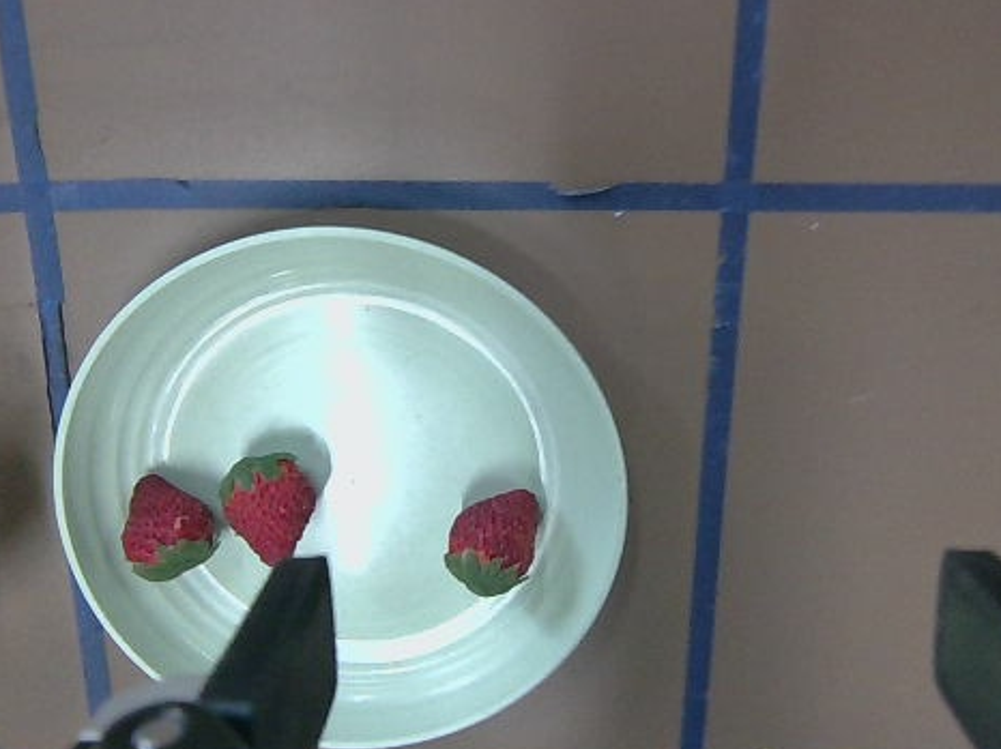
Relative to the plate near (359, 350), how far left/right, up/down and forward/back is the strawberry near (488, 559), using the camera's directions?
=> 4.5 centimeters to the right, 7.1 centimeters down and 0.5 centimeters back
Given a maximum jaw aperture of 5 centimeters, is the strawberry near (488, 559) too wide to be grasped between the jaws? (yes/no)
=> no
